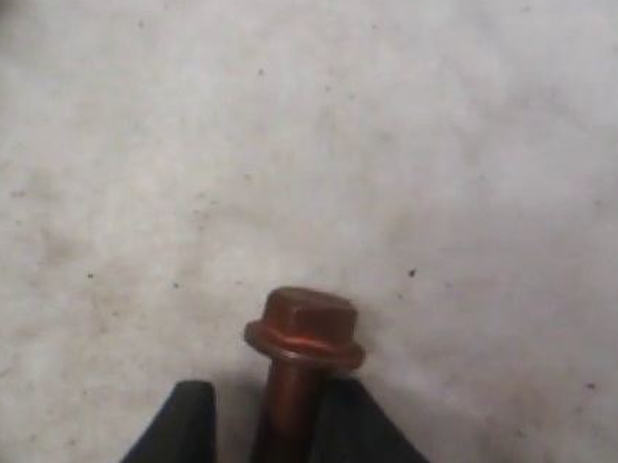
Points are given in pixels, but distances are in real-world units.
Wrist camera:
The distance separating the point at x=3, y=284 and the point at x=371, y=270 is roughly 2.7 inches.
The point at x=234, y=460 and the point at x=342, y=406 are 1.4 inches apart.
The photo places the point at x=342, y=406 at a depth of 4.2 inches.
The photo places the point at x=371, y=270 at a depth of 5.1 inches.
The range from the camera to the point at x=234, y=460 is 5.2 inches.
